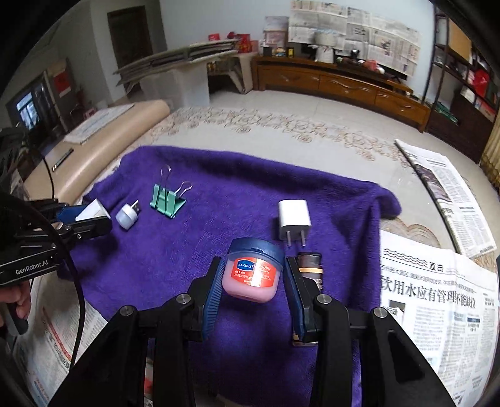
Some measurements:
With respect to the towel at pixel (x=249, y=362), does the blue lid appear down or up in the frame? up
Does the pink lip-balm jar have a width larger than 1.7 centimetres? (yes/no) yes
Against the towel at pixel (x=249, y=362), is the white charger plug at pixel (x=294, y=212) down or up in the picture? up
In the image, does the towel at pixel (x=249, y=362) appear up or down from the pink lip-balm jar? down
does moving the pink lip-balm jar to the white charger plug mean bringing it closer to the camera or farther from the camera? farther
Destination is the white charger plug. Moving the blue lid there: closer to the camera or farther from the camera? farther
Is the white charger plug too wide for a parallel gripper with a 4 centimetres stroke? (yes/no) no
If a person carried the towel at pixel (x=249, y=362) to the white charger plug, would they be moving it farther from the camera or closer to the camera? farther
